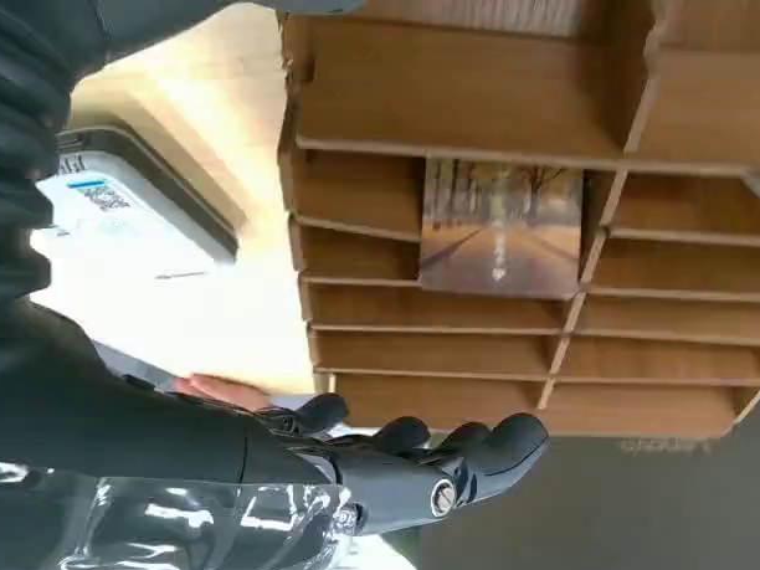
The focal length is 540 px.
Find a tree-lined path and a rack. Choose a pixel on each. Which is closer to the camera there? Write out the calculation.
Tree-lined path: at (499, 235), depth ≈ 18.0 cm
Rack: at (630, 113), depth ≈ 15.5 cm
Compare the depths: 15.5 < 18.0
Answer: rack
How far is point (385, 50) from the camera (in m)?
0.175
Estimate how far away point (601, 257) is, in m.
0.200
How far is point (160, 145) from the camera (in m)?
0.278
